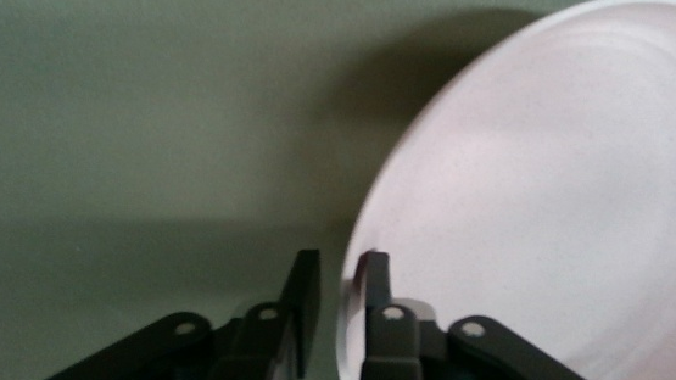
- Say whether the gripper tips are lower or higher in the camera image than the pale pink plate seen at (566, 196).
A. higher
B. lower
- B
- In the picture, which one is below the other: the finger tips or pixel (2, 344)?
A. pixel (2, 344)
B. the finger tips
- A
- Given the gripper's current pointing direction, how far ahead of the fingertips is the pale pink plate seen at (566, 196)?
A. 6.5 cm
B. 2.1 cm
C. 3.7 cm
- C
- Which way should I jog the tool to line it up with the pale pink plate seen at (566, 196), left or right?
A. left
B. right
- B
